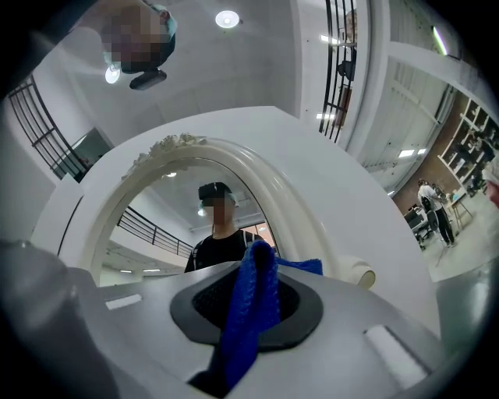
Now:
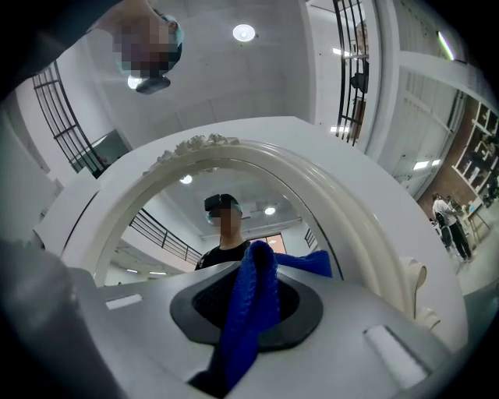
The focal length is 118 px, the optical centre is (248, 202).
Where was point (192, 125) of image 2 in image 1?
[174, 116]
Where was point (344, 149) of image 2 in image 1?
[312, 141]
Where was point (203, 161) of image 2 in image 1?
[175, 162]
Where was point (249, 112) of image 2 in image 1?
[232, 100]
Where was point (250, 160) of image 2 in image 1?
[215, 160]
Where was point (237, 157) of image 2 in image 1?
[204, 157]
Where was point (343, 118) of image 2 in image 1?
[328, 105]
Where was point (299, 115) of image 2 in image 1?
[281, 104]
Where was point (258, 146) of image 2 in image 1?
[220, 147]
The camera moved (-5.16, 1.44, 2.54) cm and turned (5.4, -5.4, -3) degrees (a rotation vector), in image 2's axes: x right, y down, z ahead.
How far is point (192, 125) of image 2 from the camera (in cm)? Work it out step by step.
In image 1: (174, 116)
Lens distortion: too large to triangulate
Depth ~ 310.6 cm
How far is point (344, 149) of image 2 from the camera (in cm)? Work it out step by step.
In image 1: (312, 141)
Lens distortion: too large to triangulate
Depth ~ 26.2 cm
